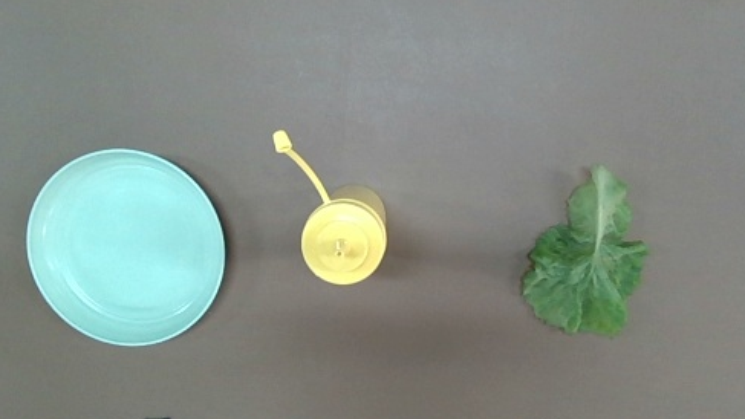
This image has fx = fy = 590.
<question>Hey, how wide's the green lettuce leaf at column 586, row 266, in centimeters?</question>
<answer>10.6 cm</answer>
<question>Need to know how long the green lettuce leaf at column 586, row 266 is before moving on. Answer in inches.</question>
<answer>6.3 in</answer>
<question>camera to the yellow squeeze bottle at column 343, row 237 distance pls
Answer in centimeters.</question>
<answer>43.2 cm</answer>
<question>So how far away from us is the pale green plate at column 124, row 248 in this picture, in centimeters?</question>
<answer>60.0 cm</answer>
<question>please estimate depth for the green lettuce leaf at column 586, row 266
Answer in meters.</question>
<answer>0.582 m</answer>
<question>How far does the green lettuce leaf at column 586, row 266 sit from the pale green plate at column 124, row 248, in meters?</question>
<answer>0.464 m</answer>
